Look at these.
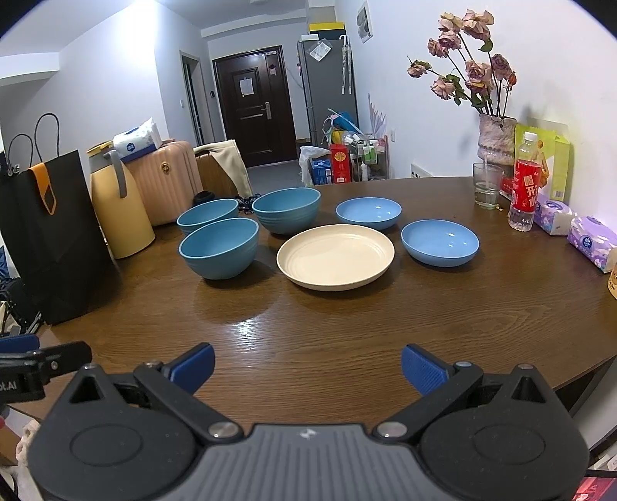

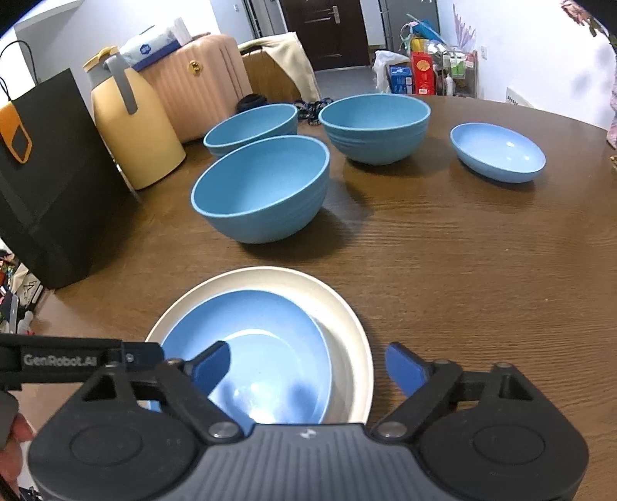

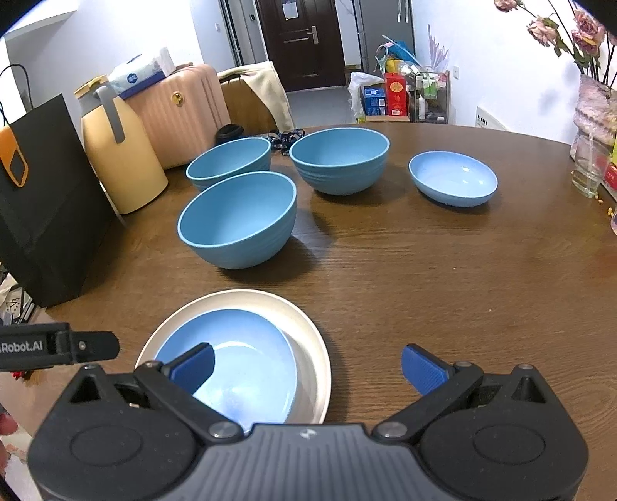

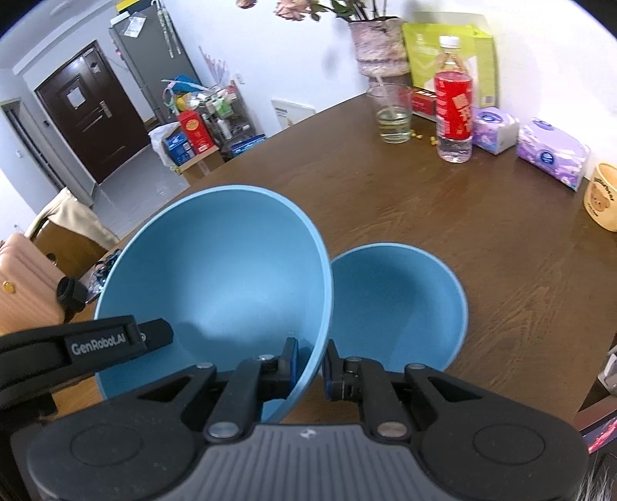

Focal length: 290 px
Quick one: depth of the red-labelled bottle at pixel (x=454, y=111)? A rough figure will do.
0.34 meters.
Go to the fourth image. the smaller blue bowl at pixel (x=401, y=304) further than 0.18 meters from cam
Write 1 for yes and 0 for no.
1
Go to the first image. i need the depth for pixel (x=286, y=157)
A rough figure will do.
4.60 meters.
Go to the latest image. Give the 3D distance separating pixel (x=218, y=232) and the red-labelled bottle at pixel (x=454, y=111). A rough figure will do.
0.39 meters.
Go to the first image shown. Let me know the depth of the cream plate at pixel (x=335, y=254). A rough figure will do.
0.50 meters.
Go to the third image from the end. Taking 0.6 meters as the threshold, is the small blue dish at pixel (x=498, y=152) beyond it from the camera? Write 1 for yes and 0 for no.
0
